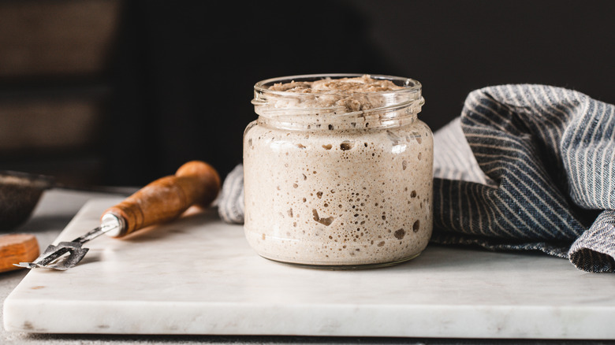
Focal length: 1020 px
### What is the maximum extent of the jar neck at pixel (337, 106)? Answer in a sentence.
Measured along its longest side, the jar neck at pixel (337, 106) is about 85 mm.

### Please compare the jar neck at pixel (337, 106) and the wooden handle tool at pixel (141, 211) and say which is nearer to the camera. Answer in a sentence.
Depth-wise, of the jar neck at pixel (337, 106) and the wooden handle tool at pixel (141, 211), the nearer is the jar neck.

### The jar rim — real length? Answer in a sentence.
A ruler laid along the jar rim would read about 90 mm.

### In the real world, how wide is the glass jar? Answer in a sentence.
The true width of the glass jar is 99 mm.

